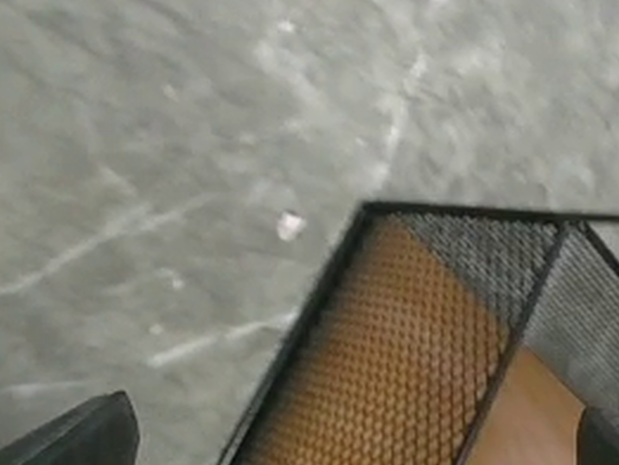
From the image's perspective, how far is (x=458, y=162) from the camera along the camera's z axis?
0.38 meters

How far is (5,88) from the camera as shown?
0.868 ft

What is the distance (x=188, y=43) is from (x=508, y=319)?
13.1 centimetres

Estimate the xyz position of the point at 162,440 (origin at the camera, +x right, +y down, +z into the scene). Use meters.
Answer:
(-0.048, 0.068, 0.304)

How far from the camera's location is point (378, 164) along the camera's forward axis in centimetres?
35.4

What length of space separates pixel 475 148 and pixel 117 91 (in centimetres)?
16.3

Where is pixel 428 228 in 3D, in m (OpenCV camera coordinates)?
(0.042, -0.001, 0.321)

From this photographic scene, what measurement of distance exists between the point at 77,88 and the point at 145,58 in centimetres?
2.5

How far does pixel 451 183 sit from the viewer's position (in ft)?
1.25

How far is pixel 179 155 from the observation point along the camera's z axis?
300mm

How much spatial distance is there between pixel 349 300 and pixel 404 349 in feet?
0.12

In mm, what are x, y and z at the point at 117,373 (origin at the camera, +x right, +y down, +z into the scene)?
(-59, 44, 292)

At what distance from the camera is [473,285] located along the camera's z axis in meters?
0.29

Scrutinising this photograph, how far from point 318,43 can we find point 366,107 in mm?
31

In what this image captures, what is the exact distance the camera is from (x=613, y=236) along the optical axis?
0.46 metres

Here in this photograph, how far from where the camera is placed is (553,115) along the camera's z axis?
421 millimetres

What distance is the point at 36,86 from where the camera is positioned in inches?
10.61
